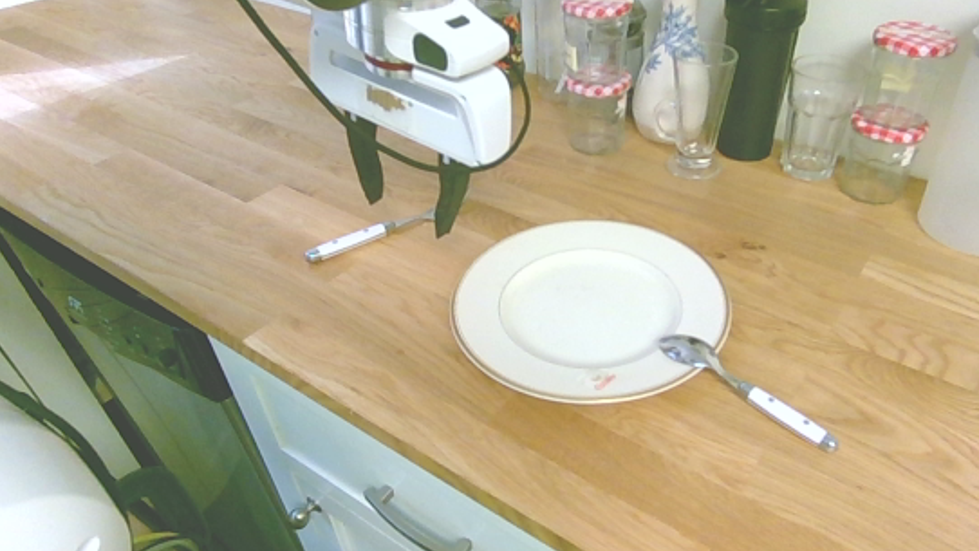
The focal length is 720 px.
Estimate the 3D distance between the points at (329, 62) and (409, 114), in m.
0.091
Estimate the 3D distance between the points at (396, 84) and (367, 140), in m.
0.082
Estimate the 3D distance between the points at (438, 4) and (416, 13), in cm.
1.8
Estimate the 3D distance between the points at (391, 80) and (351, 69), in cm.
4.4
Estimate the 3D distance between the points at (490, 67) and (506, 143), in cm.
6.1
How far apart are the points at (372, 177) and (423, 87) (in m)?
0.138
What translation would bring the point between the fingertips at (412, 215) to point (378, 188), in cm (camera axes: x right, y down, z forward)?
-3.4, -2.6, 0.4
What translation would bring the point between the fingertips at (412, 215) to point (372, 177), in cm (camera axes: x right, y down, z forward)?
-3.5, -3.5, -0.9
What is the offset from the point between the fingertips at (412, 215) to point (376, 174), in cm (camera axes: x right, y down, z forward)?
-3.2, -3.9, -0.7
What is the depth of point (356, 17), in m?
0.528
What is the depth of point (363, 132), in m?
0.642
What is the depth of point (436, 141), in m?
0.585
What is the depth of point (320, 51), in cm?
60.9
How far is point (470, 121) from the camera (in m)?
0.549
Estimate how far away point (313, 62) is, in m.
0.621
